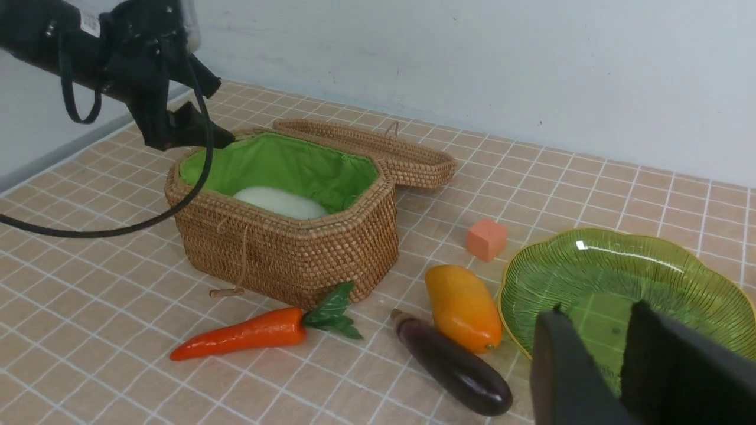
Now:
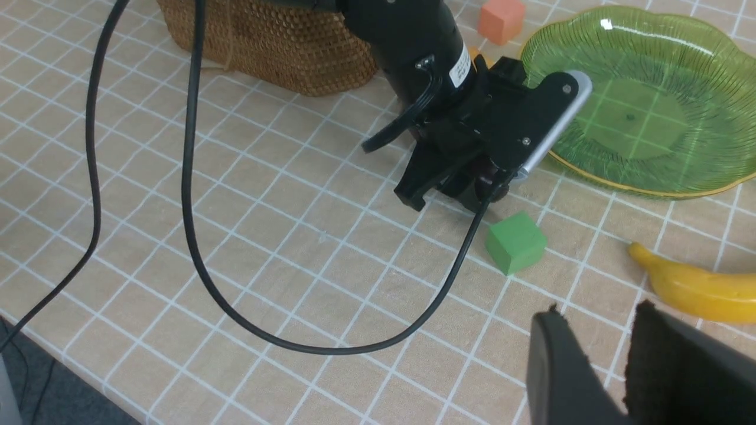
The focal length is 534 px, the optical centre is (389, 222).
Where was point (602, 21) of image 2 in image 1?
[577, 242]
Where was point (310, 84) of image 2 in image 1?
[313, 302]
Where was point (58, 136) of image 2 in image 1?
[68, 356]
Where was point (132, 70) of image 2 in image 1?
[147, 290]
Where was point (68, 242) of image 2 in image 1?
out of view
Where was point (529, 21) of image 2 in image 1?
[512, 240]
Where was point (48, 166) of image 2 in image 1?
[54, 387]
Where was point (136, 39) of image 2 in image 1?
[154, 260]
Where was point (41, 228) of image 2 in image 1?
out of view
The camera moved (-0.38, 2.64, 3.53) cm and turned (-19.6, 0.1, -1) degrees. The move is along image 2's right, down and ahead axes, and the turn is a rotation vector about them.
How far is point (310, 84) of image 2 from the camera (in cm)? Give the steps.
Match in image 1: (313, 302)
Lens distortion: small
With the camera's turn undone = (313, 302) rotated by (19.6, -0.1, 1) degrees = (312, 116)
Parallax in y = 116 - 84 = 32 px
Pixels from centre = 116 - 222 = -106 px
Depth = (focal length * move down - pixels from centre * move ahead) / parallax = (534 * 2.64 - (-106) * 3.53) / 32 = (1409.76 - (-374.18)) / 32 = 1783.94 / 32 = 55.7 cm
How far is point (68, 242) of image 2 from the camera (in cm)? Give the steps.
Match in image 1: out of view, so can't triangulate
Estimated depth ≈ 50.1 cm
